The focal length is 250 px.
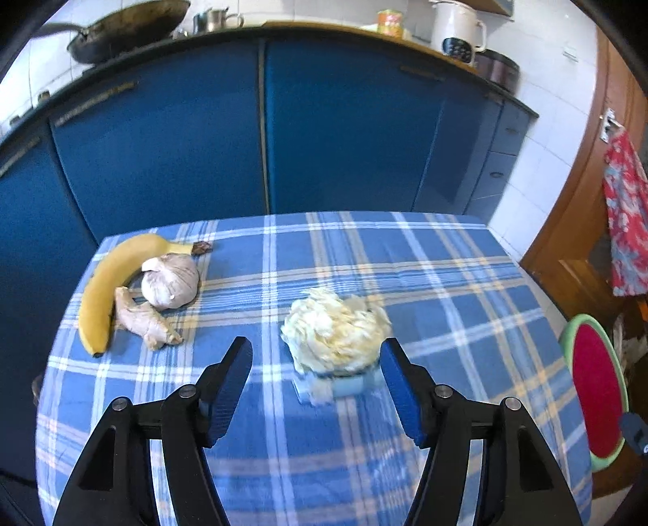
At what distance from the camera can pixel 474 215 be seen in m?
1.012

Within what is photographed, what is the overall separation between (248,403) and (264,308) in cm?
7.7

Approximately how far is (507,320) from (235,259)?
0.910ft

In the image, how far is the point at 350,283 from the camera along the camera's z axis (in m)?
0.217

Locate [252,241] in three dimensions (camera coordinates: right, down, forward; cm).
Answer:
(-6.7, -3.6, 24.7)

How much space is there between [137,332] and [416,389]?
0.198 m

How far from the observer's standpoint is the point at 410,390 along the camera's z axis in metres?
0.077

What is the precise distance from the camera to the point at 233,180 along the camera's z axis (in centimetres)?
42.8

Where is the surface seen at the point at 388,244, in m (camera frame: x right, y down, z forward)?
(0.074, -0.034, 0.256)

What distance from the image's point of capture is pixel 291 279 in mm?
217

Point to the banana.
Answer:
(101, 291)

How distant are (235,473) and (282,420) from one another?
0.049 metres

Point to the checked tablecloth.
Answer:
(466,283)

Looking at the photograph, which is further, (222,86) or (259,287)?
(222,86)

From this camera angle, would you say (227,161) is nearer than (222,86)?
No

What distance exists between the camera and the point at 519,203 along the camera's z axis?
960 mm

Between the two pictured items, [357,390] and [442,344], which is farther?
[442,344]

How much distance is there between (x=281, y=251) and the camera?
0.239 m

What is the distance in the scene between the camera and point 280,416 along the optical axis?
143mm
